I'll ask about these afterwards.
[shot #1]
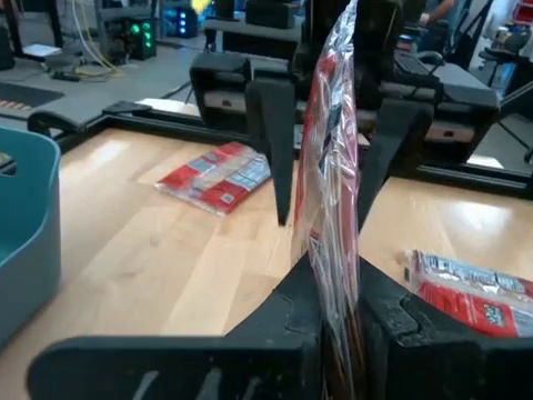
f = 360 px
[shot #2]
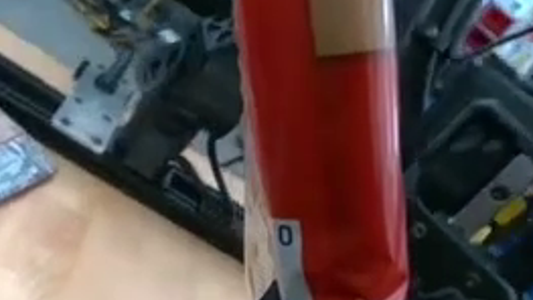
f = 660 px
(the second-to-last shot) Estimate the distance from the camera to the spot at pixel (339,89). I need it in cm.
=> 9.7 centimeters
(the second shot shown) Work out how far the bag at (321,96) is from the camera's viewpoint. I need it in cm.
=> 7.3 centimeters
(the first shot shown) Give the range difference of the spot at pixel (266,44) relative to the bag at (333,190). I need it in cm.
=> 80.1 centimeters
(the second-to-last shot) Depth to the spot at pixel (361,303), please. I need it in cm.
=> 7.0 centimeters
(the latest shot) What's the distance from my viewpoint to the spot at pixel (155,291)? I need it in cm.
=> 49.7 centimeters
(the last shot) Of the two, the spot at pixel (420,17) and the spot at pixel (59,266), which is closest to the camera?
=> the spot at pixel (420,17)
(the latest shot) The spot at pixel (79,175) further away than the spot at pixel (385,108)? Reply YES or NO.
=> YES
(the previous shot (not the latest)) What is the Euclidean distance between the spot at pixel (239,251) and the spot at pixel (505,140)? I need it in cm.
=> 384.2 centimeters
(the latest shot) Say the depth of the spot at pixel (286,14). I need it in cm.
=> 7.4 centimeters
